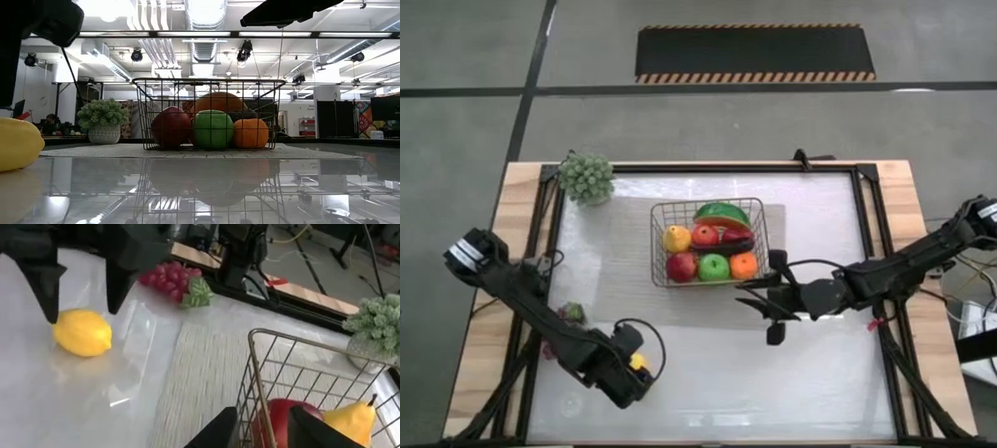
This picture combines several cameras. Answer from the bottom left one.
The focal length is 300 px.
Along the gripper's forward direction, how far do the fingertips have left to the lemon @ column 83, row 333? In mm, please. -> about 230 mm
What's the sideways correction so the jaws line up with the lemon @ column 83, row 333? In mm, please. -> left: 188 mm
